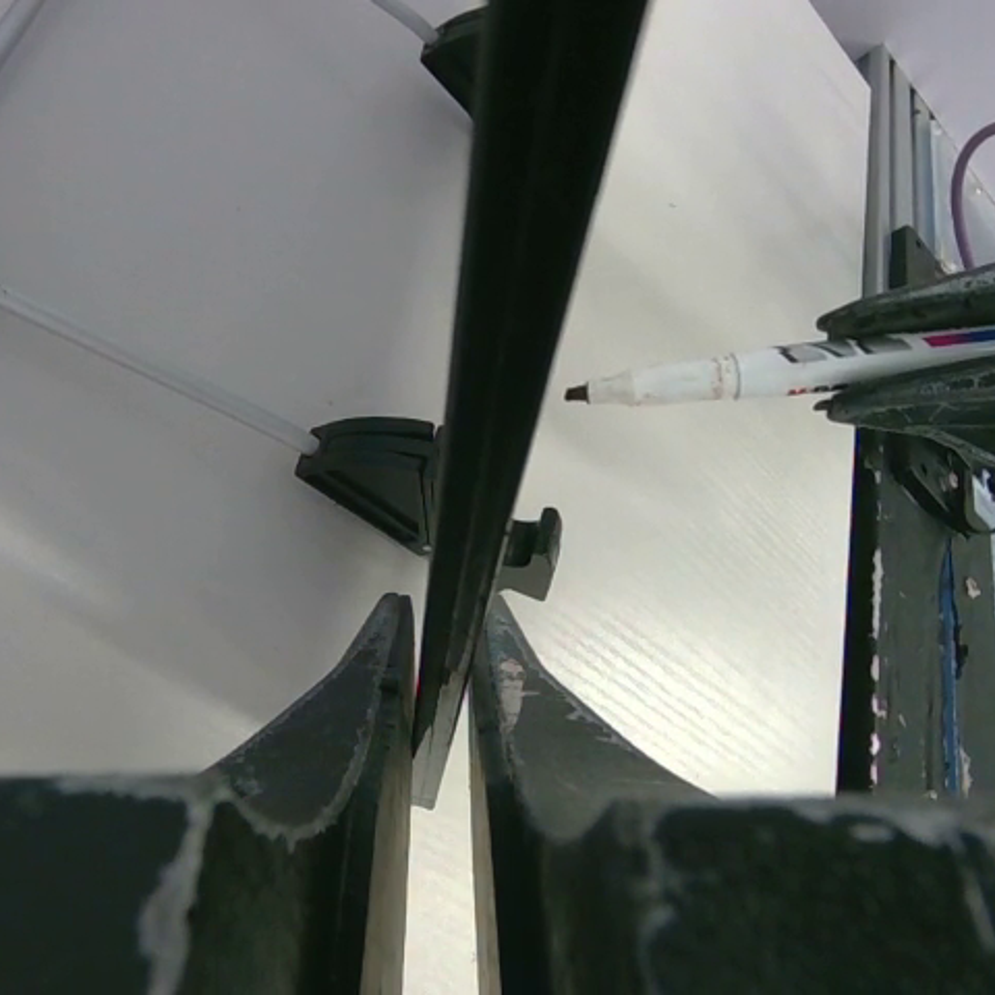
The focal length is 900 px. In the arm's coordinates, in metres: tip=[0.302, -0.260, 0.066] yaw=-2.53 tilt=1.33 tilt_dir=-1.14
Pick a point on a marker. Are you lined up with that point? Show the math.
Marker: pixel (813, 367)
Spot straight below the gripper: (279, 673)
Error right in the picture ~ 0.062 m
Error up in the picture ~ 0.050 m
Picture right, in the arm's axes = (cos(yaw), sin(yaw)) = (cos(-2.53), sin(-2.53)) = (-0.819, -0.574)
Picture up, in the arm's axes = (-sin(yaw), cos(yaw)) = (0.574, -0.819)
Move = error right * picture right + error up * picture up = 0.062 * (-0.819, -0.574) + 0.050 * (0.574, -0.819) = (-0.022, -0.077) m
Goal = tip + move = (0.302, -0.260) + (-0.022, -0.077) = (0.280, -0.337) m
Length of the move = sqrt((-0.022)**2 + (-0.077)**2) = 0.080 m
Lined up (within 0.02 m)? 0.080 >= 0.02, so no
